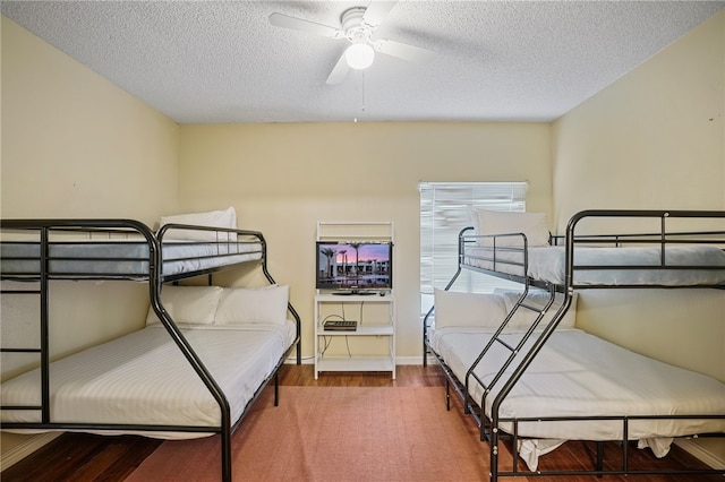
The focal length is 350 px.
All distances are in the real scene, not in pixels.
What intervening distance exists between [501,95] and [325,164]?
1696 millimetres

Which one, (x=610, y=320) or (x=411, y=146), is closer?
(x=610, y=320)

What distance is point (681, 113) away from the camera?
6.81 feet

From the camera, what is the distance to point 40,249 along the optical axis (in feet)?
5.05

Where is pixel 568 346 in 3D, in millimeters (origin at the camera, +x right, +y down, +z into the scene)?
(1438, 741, 2439)

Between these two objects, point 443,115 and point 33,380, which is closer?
point 33,380

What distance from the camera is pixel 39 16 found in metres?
1.87

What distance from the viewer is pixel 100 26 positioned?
195 cm

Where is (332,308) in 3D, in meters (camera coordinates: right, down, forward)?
(-0.30, 0.68, 3.50)

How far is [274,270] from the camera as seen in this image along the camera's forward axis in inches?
139

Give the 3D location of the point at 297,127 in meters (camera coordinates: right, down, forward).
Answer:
(-0.66, -1.15, 3.51)

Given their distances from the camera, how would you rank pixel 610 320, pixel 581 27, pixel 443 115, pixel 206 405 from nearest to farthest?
pixel 206 405 < pixel 581 27 < pixel 610 320 < pixel 443 115

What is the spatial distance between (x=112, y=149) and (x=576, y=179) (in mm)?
3830

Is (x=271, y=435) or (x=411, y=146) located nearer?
(x=271, y=435)

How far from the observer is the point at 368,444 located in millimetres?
2123

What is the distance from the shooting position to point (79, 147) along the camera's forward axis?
92.4 inches

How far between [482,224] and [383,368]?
1.57 m

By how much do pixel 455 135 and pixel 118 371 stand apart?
3.29 m

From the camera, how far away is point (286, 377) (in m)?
3.16

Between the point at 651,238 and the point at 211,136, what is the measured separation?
12.5 ft

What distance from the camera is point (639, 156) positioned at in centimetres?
239

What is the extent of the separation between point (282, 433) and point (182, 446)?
1.90 feet

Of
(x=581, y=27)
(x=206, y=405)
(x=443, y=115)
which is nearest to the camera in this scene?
(x=206, y=405)
